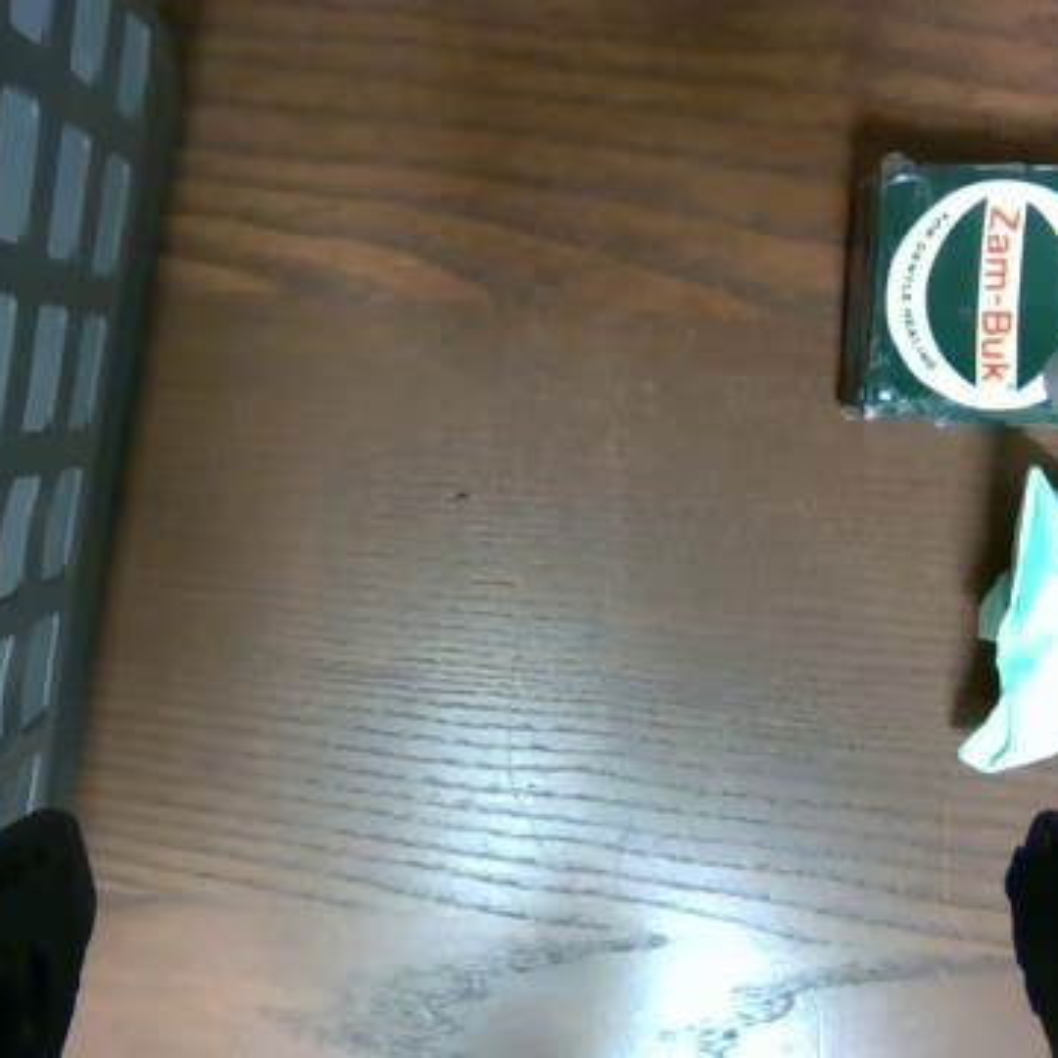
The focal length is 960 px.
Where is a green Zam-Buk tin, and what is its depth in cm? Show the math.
Pixel: (988, 268)
Edge pixels: (980, 421), (996, 166)
Size in pixels = sqrt((996 - 980)^2 + (421 - 166)^2) = 256 px
Real size: about 6.2 cm
Depth = focal length * real size / size in pixels = 960 * 6.2 / 256 = 23.2 cm
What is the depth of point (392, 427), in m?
0.270
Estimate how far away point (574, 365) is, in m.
0.265
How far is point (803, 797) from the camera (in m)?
0.275
